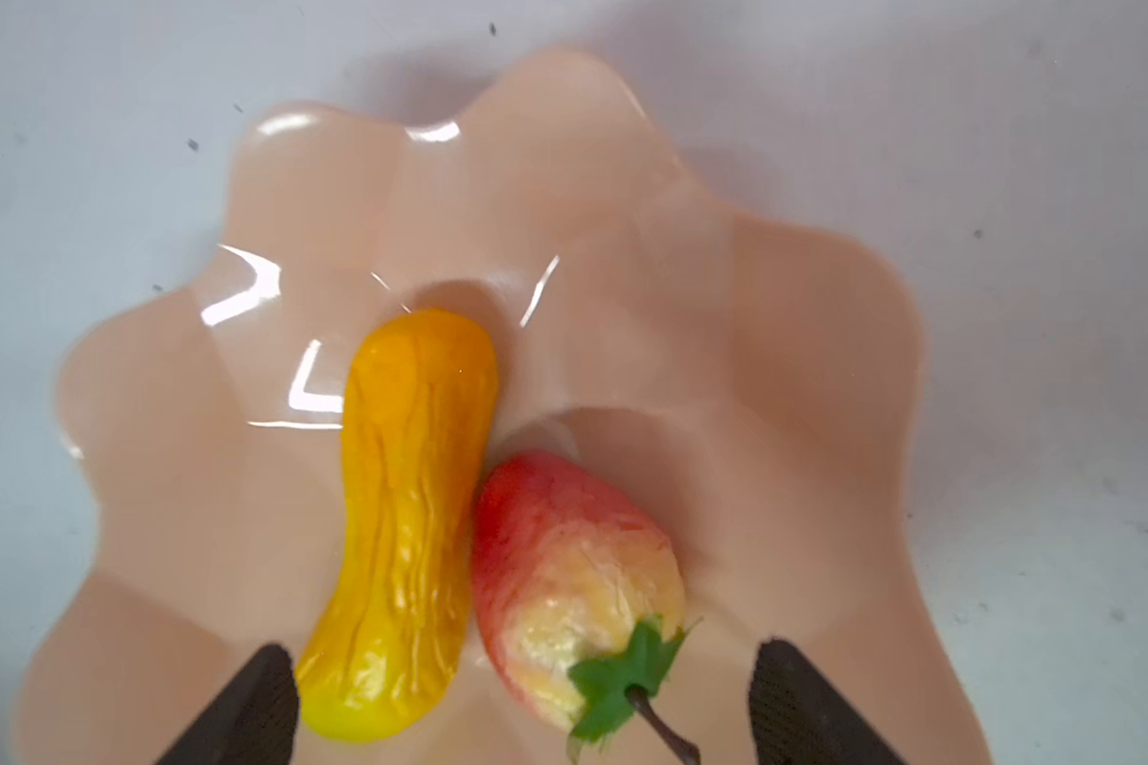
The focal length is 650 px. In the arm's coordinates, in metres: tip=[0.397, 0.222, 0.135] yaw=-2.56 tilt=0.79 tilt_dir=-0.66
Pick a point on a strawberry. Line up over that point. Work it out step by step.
Strawberry: pixel (579, 587)
Where the gripper would land: (600, 606)
Gap right in the picture ≈ -0.006 m
Gap up in the picture ≈ 0.004 m
Picture right, in the arm's axes = (cos(yaw), sin(yaw)) = (cos(-2.56), sin(-2.56)) = (-0.836, -0.549)
Picture up, in the arm's axes = (-sin(yaw), cos(yaw)) = (0.549, -0.836)
Move = gap right · picture right + gap up · picture up = -0.006 · (-0.836, -0.549) + 0.004 · (0.549, -0.836) = (0.007, 0.000) m
Target = tip + move = (0.397, 0.222) + (0.007, 0.000) = (0.404, 0.222) m
Distance to move = √(0.007² + 0.000²) = 0.007 m
Lined up before moving (within 0.02 m)? 0.007 < 0.02, so yes
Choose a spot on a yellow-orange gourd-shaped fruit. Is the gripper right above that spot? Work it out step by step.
Yellow-orange gourd-shaped fruit: pixel (374, 670)
Where the gripper would land: (600, 606)
Gap right in the picture ≈ -0.067 m
Gap up in the picture ≈ -0.020 m
Picture right, in the arm's axes = (cos(yaw), sin(yaw)) = (cos(-2.56), sin(-2.56)) = (-0.836, -0.549)
Picture up, in the arm's axes = (-sin(yaw), cos(yaw)) = (0.549, -0.836)
Move = gap right · picture right + gap up · picture up = -0.067 · (-0.836, -0.549) + (-0.020) · (0.549, -0.836) = (0.045, 0.054) m
Target = tip + move = (0.397, 0.222) + (0.045, 0.054) = (0.442, 0.276) m
Distance to move = √(0.045² + 0.054²) = 0.070 m
Lined up (within 0.02 m)? 0.070 ≥ 0.02, so no
